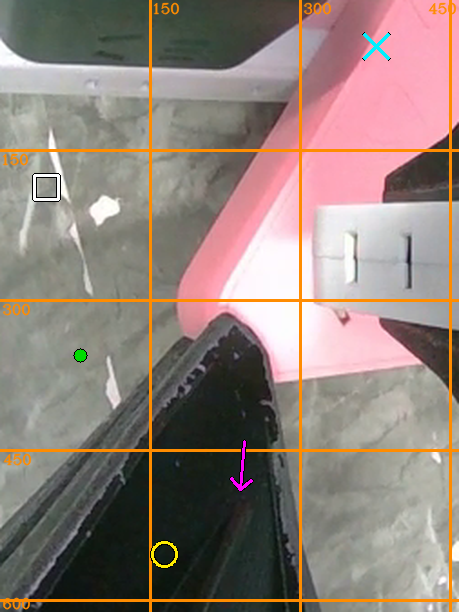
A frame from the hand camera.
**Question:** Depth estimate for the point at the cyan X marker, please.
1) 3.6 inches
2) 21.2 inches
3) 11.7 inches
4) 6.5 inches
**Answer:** 4) 6.5 inches

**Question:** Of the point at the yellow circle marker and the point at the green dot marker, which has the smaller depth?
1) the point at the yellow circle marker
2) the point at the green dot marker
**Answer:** 1) the point at the yellow circle marker

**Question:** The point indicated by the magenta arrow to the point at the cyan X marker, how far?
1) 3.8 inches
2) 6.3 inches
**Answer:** 1) 3.8 inches

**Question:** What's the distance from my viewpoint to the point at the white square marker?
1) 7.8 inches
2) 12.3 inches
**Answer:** 1) 7.8 inches

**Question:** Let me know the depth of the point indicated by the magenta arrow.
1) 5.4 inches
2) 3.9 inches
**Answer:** 1) 5.4 inches

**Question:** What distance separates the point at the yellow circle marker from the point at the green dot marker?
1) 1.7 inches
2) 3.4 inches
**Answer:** 2) 3.4 inches

